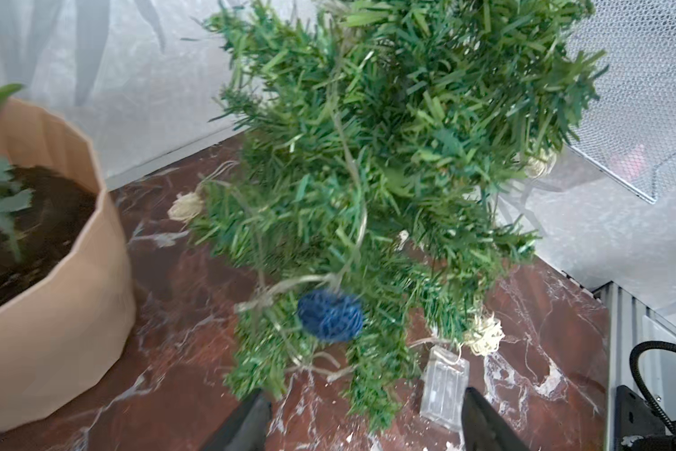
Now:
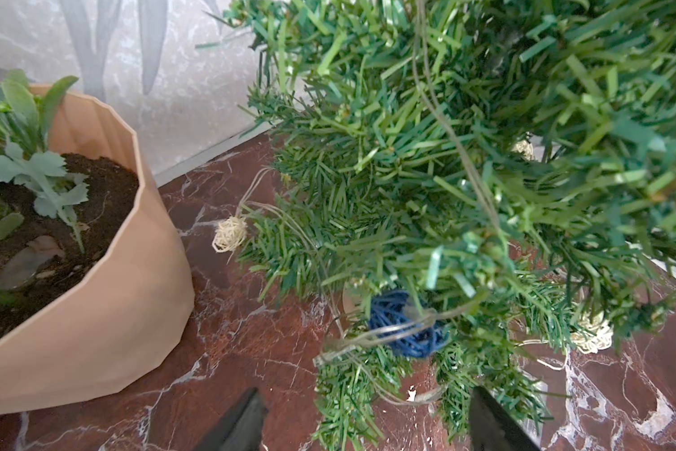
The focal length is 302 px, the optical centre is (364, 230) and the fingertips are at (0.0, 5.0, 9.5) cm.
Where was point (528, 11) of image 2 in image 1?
[412, 62]
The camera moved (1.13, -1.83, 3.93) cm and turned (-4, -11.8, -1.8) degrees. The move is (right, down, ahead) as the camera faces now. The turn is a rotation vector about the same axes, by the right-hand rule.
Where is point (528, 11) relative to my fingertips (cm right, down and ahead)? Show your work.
Same point in image 1: (412, 62)
Lens distortion: small, but non-square pixels can throw off triangulation
Depth by eye: about 10.3 cm
Right of the camera: about 5.6 cm
Down from the camera: about -7.0 cm
From the fingertips = (right, down, depth) - fingertips = (5.6, -7.0, 10.3) - (0.0, 5.0, 9.5) = (5.6, -12.0, 0.8) cm
Between the fingers? no
